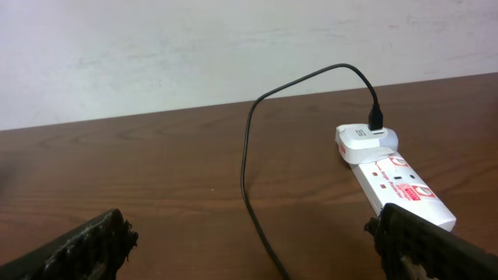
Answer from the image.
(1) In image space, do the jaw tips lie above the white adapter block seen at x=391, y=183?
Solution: no
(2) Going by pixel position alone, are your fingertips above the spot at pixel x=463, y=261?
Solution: yes
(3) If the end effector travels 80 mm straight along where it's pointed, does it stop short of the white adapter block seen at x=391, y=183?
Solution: yes
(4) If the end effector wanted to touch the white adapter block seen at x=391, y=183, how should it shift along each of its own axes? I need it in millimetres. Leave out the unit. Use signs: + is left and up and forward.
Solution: [-170, -100, 178]
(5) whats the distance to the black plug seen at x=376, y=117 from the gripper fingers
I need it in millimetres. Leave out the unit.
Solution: 298
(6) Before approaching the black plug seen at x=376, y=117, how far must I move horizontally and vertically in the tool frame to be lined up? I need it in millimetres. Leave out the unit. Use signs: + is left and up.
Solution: [-169, -41]
